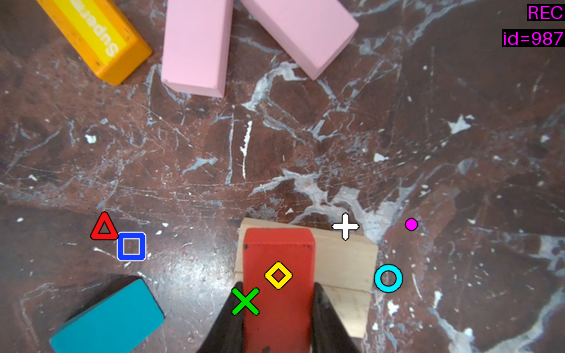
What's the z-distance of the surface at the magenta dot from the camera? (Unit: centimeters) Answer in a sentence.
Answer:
The estimated depth of the surface at the magenta dot from the camera is 12.2 cm.
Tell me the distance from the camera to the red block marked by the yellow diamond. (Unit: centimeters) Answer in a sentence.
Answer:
Looking through the camera, the red block marked by the yellow diamond is about 8.3 cm away.
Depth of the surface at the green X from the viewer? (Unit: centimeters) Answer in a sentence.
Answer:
From the viewpoint of this photo, the surface at the green X is 8.4 cm away.
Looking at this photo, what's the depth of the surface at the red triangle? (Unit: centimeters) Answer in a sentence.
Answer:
Relative to the camera, the surface at the red triangle sits at a depth of 12.2 cm.
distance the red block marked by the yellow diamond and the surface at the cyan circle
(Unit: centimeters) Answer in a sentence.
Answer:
The actual distance between the red block marked by the yellow diamond and the surface at the cyan circle is close to 8.2 cm.
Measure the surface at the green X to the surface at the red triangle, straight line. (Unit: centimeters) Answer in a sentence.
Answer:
The 3D distance between the surface at the green X and the surface at the red triangle comes to 10.2 cm.
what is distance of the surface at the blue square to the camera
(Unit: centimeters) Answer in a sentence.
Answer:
Measured from the camera, the surface at the blue square is 12.2 cm away.
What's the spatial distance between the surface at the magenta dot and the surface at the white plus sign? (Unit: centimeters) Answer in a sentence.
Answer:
As the crow flies, the surface at the magenta dot to the surface at the white plus sign is 4.0 cm.
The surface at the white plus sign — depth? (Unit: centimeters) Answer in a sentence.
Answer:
The surface at the white plus sign has a depth from the camera of 12.2 cm.
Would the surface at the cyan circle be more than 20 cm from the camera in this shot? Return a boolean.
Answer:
False
